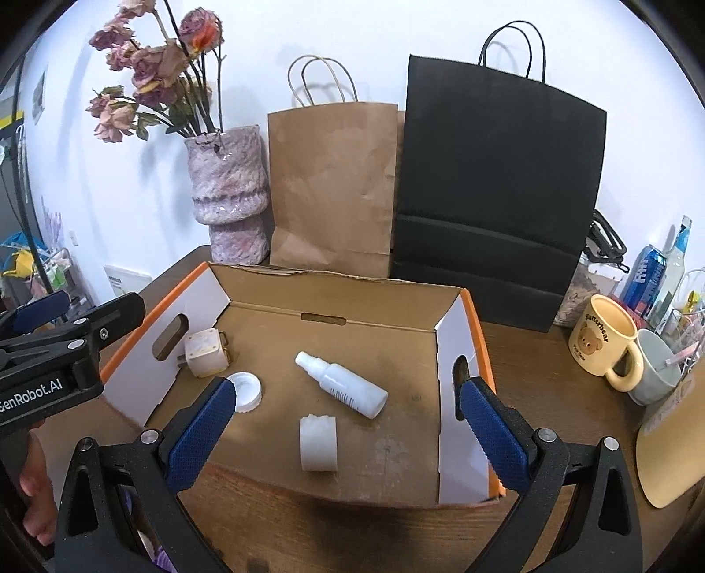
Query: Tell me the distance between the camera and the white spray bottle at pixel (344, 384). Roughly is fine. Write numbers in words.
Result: Twenty-three centimetres
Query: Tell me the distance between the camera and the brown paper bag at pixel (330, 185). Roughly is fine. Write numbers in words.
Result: Thirty-five centimetres
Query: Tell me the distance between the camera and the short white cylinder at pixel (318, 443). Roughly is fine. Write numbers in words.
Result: Seventeen centimetres
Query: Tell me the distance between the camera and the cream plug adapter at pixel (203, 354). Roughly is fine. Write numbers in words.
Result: Twenty-four centimetres
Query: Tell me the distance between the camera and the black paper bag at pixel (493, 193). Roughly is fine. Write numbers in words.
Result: Twenty-six centimetres
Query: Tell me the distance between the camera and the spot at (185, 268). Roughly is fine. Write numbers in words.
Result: Forty-six centimetres
